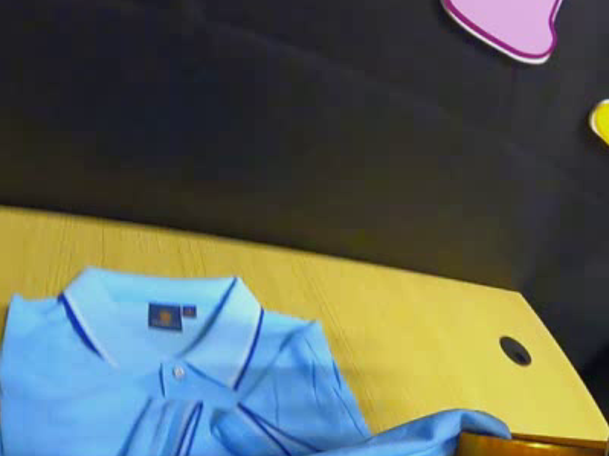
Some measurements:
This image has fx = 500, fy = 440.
Q1. Distance to the spot at pixel [426, 177] exceeds distance to the spot at pixel [128, 171] by how much?
1: 42mm
2: 84mm
A1. 2

Q2. How far off is the spot at pixel [139, 35] from whoever took this picture?
1: 1382mm
2: 297mm
3: 640mm
4: 137mm
A2. 2

Q3. How much more distant than the spot at pixel [61, 435] is the spot at pixel [106, 375]?
1: 55mm
2: 5mm
3: 12mm
4: 25mm
A3. 1

Q4. Tell me the distance between the camera and the spot at pixel [69, 420].
1: 381mm
2: 252mm
3: 167mm
A4. 2

